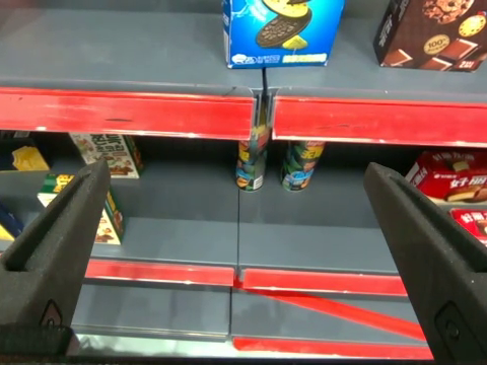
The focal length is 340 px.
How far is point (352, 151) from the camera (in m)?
0.759
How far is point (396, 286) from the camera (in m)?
0.622
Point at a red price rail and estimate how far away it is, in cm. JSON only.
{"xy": [75, 106], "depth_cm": 31.5}
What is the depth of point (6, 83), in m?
0.316
